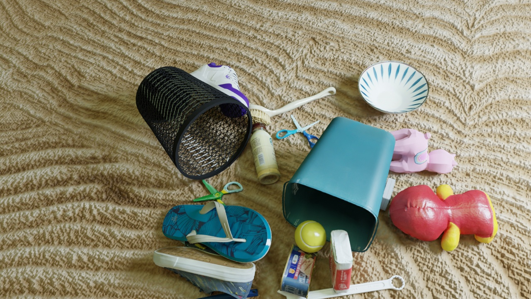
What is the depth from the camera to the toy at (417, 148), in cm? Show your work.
Opposite edges: (390, 163), (457, 163)
True size across the line of sight ≈ 15.6 cm
Size in the image = 457 − 390 = 67 px
Focal length ≈ 380 px
Distance from the camera = focal length × true size ÷ size in the image = 380 × 15.6 ÷ 67 = 88.5 cm
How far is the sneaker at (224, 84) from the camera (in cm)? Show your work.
Opposite edges: (202, 65), (243, 115)
True size across the line of sight ≈ 18.0 cm
Size in the image = √((243 − 202)² + (115 − 65)²) = 65 px
Distance from the camera = focal length × true size ÷ size in the image = 380 × 18.0 ÷ 65 = 105.2 cm
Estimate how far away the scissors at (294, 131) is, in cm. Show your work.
Opposite edges: (276, 133), (315, 143)
True size across the line of sight ≈ 10.6 cm
Size in the image = √((315 − 276)² + (143 − 133)²) = 40 px
Distance from the camera = focal length × true size ÷ size in the image = 380 × 10.6 ÷ 40 = 100.7 cm
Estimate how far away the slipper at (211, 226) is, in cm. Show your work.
Opposite edges: (168, 210), (270, 246)
True size across the line of sight ≈ 23.4 cm
Size in the image = √((270 − 168)² + (246 − 210)²) = 108 px
Distance from the camera = focal length × true size ÷ size in the image = 380 × 23.4 ÷ 108 = 82.3 cm
